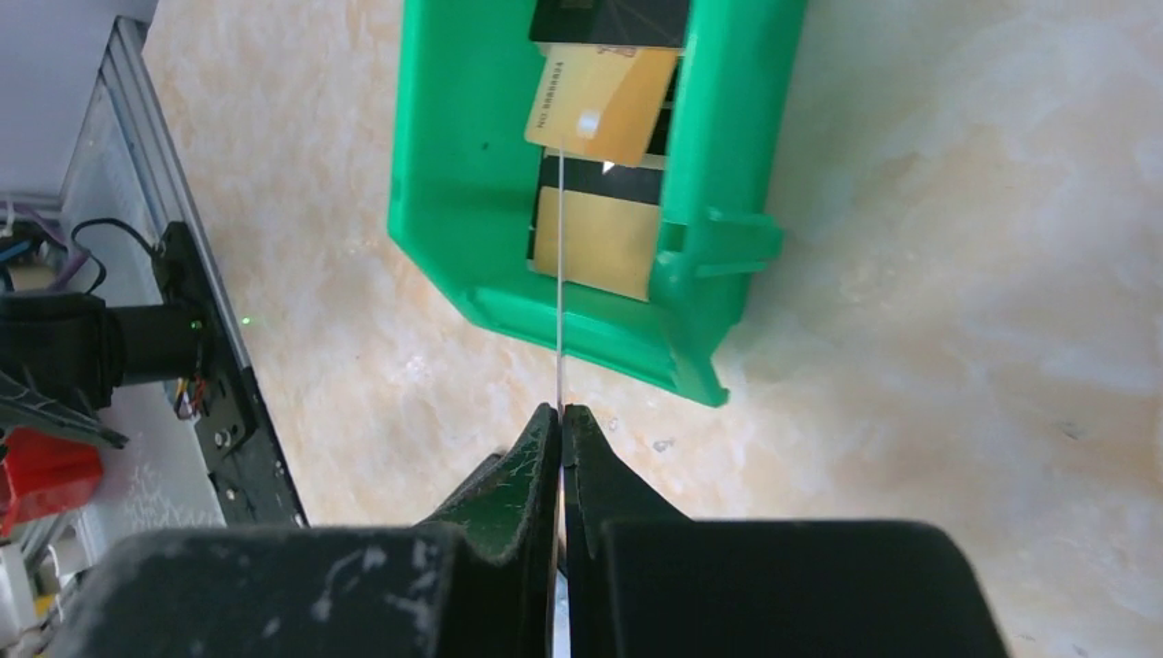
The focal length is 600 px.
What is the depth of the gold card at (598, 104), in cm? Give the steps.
True size ≈ 3.8 cm
Endpoints: (585, 155), (614, 48)
Size in pixels = √((614 - 585)² + (155 - 48)²) = 111 px
Distance = focal length × true size / size in pixels = 600 × 3.8 / 111 = 20.5 cm
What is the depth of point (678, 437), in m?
0.245
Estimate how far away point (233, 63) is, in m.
0.427
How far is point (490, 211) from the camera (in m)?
0.239
